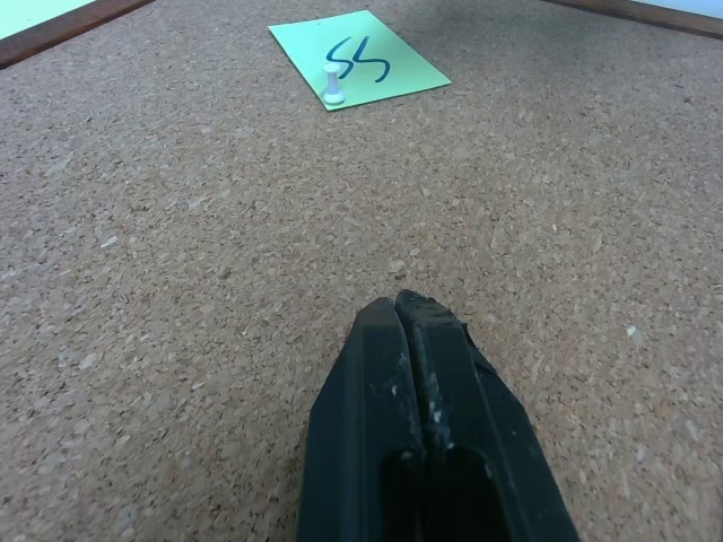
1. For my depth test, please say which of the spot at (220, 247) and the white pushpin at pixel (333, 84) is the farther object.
the white pushpin at pixel (333, 84)
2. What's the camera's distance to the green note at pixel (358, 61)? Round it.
18 centimeters
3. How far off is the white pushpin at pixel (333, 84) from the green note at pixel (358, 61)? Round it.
3 centimeters
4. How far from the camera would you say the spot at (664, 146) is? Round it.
15 centimeters
